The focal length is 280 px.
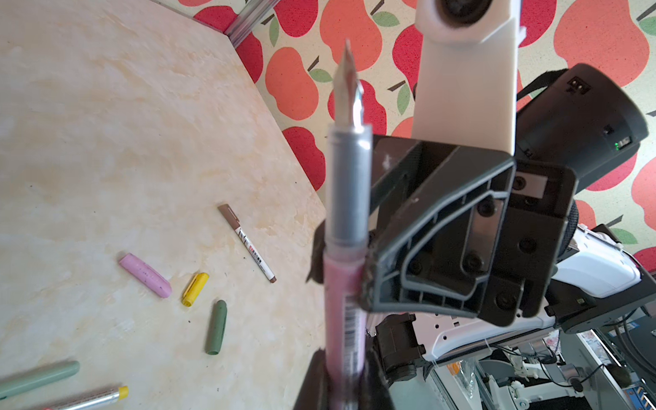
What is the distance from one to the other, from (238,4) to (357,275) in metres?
0.86

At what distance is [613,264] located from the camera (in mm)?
309

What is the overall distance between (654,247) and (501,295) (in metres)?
0.78

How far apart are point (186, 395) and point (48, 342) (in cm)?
12.6

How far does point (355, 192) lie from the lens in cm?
6.1

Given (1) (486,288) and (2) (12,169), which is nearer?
(1) (486,288)

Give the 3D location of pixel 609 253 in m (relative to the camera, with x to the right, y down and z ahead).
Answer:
(0.326, 0.053, 0.311)

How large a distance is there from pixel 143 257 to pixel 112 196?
0.07 metres

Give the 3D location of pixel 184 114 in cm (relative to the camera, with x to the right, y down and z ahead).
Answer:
(-23.8, -14.1, 48.3)

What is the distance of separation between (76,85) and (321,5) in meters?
0.57

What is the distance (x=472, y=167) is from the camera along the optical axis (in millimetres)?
99

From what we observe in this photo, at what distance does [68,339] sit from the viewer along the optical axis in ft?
0.81

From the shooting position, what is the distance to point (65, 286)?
0.26 meters

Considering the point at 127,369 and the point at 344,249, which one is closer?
the point at 344,249

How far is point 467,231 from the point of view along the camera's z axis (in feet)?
0.35

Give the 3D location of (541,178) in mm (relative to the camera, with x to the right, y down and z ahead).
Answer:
(90, -11, 115)

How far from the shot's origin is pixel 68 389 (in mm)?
235

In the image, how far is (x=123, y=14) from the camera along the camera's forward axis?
47.5cm

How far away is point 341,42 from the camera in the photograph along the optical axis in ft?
2.35

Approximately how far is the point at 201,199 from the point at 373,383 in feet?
1.34

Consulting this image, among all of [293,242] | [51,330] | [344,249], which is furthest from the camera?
[293,242]

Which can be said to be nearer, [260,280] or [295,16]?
[260,280]

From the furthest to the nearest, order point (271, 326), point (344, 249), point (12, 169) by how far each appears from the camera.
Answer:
point (271, 326) → point (12, 169) → point (344, 249)
